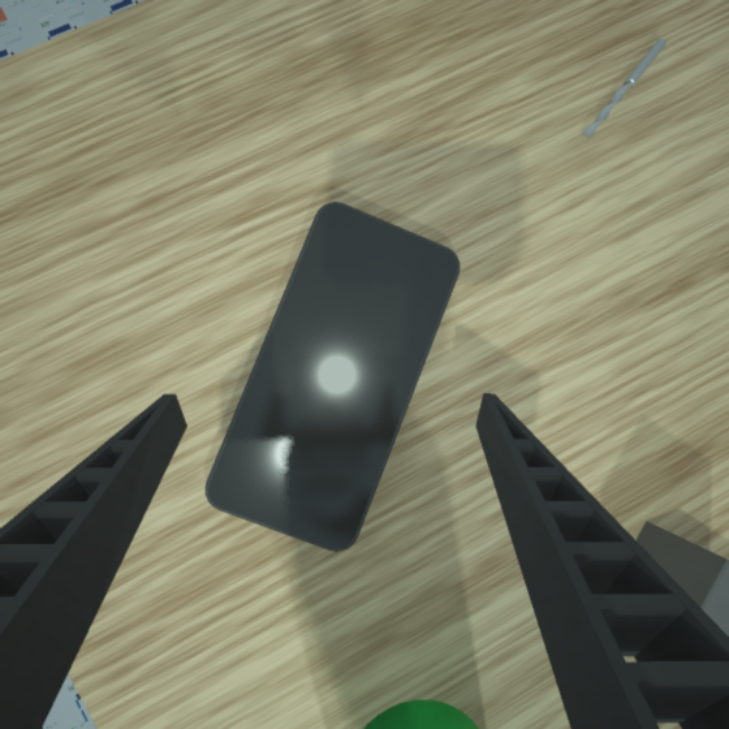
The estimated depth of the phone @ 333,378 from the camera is 0.18 metres.
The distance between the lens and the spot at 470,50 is 0.20 metres.
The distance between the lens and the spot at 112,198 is 0.18 metres.
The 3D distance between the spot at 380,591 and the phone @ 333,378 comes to 0.11 metres.
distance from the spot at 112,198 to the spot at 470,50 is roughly 0.20 metres
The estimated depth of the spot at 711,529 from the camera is 0.20 metres.
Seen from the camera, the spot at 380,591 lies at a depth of 0.19 metres.
